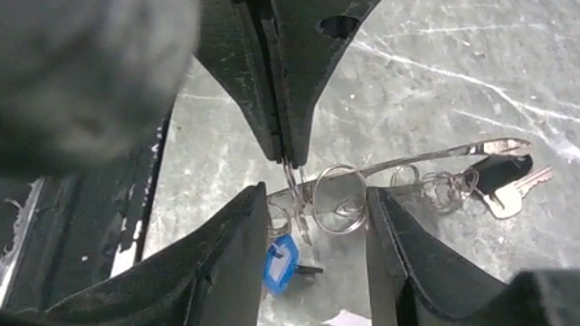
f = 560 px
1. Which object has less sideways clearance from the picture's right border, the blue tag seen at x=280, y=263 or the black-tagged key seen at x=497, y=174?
the black-tagged key
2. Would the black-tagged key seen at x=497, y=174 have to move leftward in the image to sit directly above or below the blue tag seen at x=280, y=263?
yes
